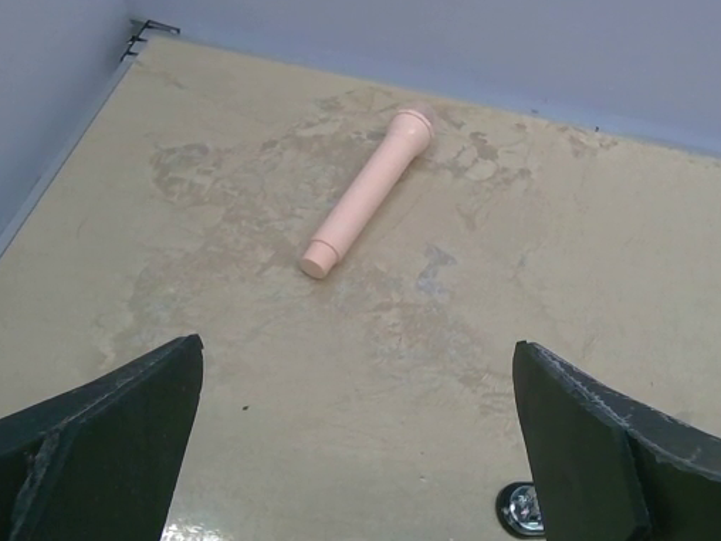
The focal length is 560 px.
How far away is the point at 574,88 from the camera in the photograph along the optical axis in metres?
0.656

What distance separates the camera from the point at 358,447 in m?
0.395

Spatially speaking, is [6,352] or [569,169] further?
[569,169]

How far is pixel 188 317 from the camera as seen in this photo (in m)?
0.437

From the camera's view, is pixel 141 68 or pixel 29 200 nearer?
pixel 29 200

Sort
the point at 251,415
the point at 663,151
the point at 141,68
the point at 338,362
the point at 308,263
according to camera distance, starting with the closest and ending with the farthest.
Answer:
the point at 251,415 < the point at 338,362 < the point at 308,263 < the point at 141,68 < the point at 663,151

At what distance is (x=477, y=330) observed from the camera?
0.468m

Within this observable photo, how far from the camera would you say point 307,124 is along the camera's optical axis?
591 mm

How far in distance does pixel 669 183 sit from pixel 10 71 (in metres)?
0.680

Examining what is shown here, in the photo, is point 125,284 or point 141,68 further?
point 141,68

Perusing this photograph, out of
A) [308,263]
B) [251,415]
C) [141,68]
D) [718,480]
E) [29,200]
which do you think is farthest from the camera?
[141,68]

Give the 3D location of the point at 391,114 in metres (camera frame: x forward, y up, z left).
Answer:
(0.623, 0.177, -0.035)

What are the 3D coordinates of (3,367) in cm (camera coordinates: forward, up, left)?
(39.4, -6.7, 24.8)

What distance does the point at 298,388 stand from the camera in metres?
0.415

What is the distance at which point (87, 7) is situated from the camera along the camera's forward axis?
58.1 cm

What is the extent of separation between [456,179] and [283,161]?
17.8 centimetres

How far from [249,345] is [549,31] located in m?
0.475

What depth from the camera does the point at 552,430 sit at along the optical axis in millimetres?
114

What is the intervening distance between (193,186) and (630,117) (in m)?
0.529

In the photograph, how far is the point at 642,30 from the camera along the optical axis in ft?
1.926

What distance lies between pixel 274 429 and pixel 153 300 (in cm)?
14.2

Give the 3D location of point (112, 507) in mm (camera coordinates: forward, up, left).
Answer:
(101, -42, 44)

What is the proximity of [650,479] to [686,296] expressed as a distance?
532mm
